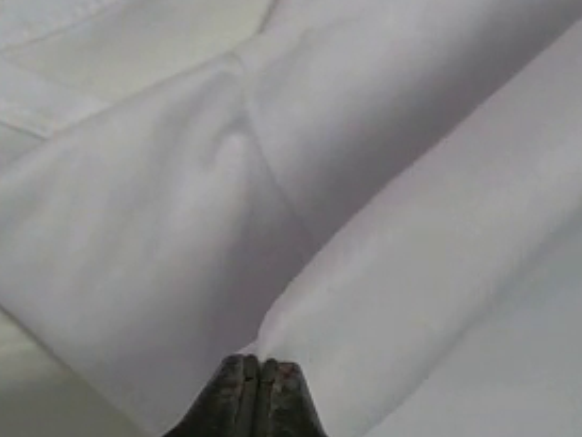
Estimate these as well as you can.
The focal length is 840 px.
closer one? point (60, 241) / point (435, 318)
(1) point (435, 318)
(2) point (60, 241)
Answer: (1) point (435, 318)
closer one? point (218, 335) / point (261, 423)
(1) point (261, 423)
(2) point (218, 335)
Answer: (1) point (261, 423)
closer one? point (442, 67) / point (207, 408)
(1) point (442, 67)
(2) point (207, 408)
Answer: (2) point (207, 408)
From this vantage point, how far off is point (192, 376)?
(1) 24 centimeters
(2) 13 centimeters
(3) 87 centimeters
(4) 46 centimeters
Answer: (1) 24 centimeters
